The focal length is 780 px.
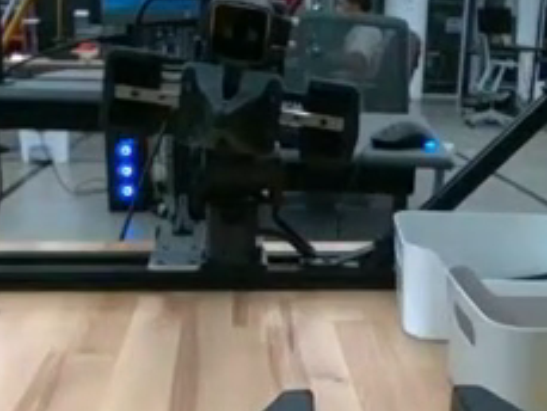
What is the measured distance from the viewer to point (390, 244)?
810 millimetres

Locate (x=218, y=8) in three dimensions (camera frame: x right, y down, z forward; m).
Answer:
(-0.039, -0.141, 0.581)

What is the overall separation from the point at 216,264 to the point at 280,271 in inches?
2.56

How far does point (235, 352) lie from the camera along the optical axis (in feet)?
2.021

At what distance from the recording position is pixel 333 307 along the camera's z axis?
728mm

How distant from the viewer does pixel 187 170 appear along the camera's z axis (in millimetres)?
759

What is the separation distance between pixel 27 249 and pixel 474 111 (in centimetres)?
409.9

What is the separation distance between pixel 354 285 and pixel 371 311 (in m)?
0.069

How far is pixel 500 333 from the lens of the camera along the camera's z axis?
455 millimetres

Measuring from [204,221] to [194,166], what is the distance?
0.074 m

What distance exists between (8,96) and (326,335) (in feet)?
2.678

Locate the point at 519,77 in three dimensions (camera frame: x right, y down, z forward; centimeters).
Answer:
(147.8, -75.9, 466.1)

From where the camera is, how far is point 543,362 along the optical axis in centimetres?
43.9

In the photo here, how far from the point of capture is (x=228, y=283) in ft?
2.532

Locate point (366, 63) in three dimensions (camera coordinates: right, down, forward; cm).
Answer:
(26.5, -39.5, 221.9)

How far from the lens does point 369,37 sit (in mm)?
2229

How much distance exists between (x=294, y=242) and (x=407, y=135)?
1.864 feet

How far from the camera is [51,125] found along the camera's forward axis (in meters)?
1.269
